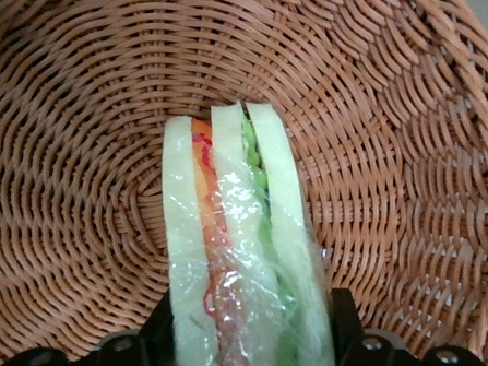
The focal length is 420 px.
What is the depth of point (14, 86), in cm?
18.8
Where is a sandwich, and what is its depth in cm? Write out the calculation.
Position in the image: (240, 237)
Opposite edges: (169, 274), (321, 261)
Apparent size = √((321 − 169)² + (274 − 261)²) = 153 px
Physical size ≈ 5.1 cm
Distance = focal length × physical size / apparent size = 420 × 5.1 / 153 = 14.0 cm
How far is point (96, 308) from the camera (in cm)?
20.4
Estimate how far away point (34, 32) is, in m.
0.185
